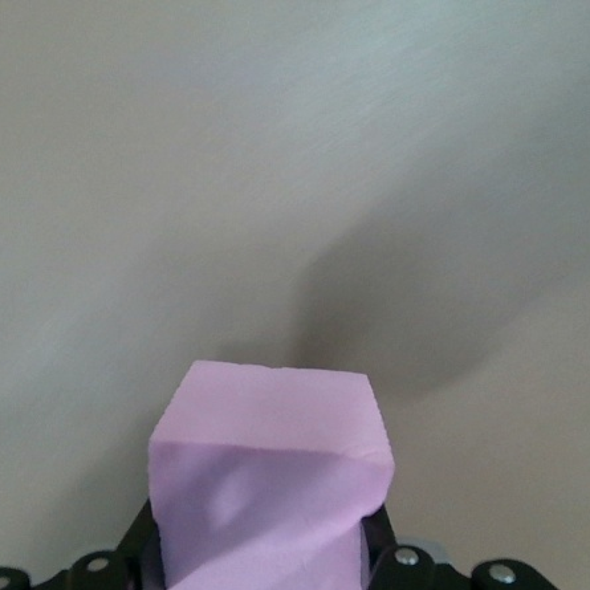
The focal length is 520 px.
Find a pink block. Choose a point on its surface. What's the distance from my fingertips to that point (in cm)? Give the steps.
Where the fingertips would meet: at (266, 507), depth ≈ 16.4 cm
Pink block: at (272, 460), depth ≈ 12.9 cm
Forward = object depth − fingertip depth = 12.9 − 16.4 = -3.5 cm
Right of the fingertips ≈ 0.4 cm
Down from the fingertips ≈ -2.4 cm
Total distance = √(forward² + right² + down²) = √((-3.5)² + 0.4² + (-2.4)²) = 4.3 cm
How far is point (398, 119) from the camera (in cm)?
22.0
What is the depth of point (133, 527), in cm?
13.1
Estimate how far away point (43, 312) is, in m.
0.247
